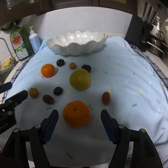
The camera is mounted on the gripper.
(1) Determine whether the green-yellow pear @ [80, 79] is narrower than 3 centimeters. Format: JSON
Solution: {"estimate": false}
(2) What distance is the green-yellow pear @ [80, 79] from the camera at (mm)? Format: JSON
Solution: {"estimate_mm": 159}
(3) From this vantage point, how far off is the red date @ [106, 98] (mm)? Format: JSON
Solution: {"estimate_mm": 154}
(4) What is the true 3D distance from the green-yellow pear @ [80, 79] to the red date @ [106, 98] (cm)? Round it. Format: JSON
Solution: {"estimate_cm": 7}
